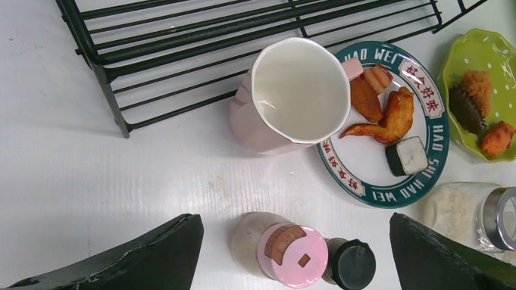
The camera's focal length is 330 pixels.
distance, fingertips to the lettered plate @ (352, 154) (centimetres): 25.2
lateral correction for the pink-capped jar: left
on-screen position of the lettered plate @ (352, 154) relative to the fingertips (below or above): above
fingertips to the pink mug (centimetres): 19.2
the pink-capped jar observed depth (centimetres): 24.0
